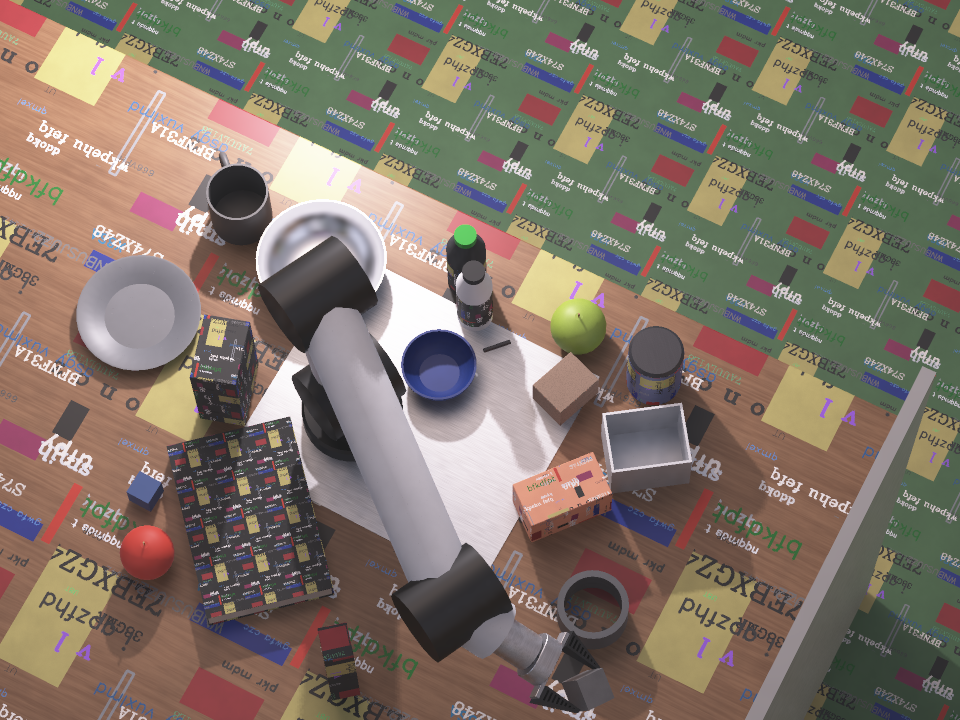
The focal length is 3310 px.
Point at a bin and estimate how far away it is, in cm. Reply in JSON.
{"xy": [646, 448], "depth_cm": 444.9}
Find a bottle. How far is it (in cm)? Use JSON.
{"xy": [474, 297], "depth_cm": 441.2}
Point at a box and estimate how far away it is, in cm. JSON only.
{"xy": [224, 370], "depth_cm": 433.6}
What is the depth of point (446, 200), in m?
5.432
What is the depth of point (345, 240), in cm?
456.0
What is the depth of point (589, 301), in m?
4.472
